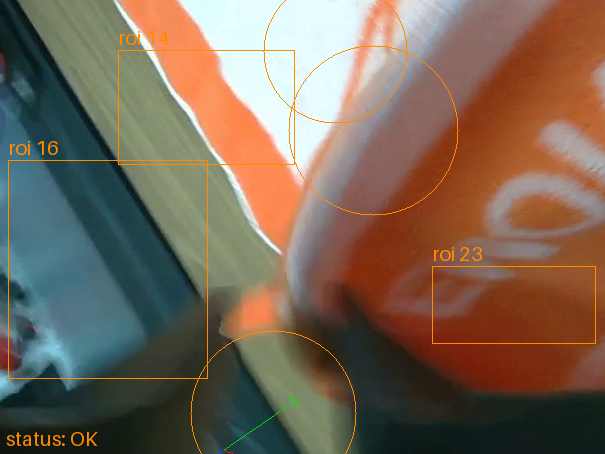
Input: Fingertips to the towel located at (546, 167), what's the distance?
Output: 8.2cm
